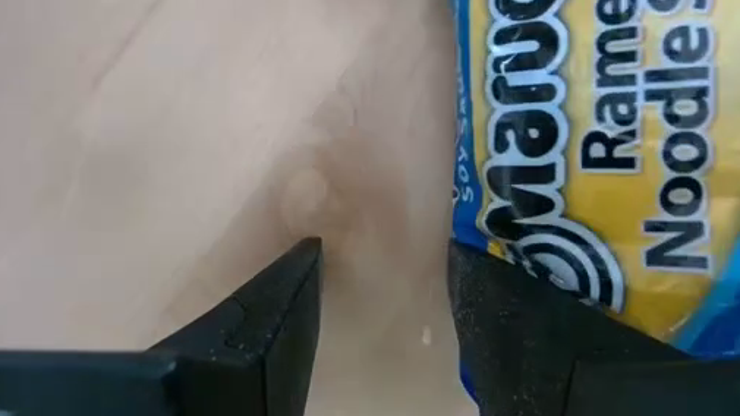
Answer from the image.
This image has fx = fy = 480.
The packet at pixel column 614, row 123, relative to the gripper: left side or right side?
right
